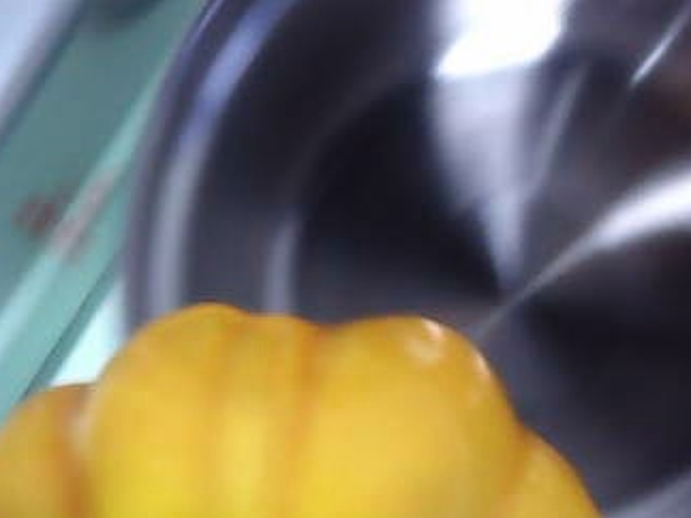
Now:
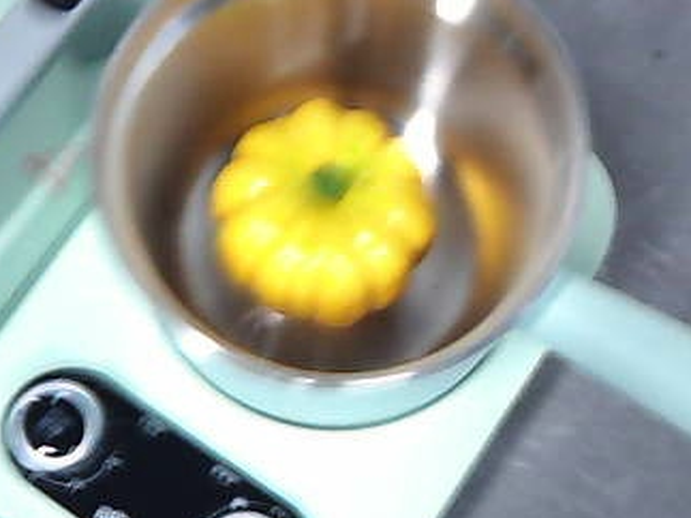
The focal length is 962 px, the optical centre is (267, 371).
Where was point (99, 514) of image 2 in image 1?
out of view
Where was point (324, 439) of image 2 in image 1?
out of view
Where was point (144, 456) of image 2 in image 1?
out of view
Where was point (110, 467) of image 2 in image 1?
out of view
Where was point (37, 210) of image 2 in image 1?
[37, 292]
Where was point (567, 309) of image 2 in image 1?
out of view
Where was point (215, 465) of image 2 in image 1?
out of view
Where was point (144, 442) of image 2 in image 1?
out of view
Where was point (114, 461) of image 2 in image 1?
out of view
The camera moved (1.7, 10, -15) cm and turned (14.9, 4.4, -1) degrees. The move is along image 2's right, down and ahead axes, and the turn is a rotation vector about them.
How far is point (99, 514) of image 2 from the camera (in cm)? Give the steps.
In image 1: out of view, so can't triangulate
Depth by eye ≈ 36.9 cm
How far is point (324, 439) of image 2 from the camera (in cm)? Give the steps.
In image 1: out of view, so can't triangulate
Depth by eye ≈ 37.3 cm
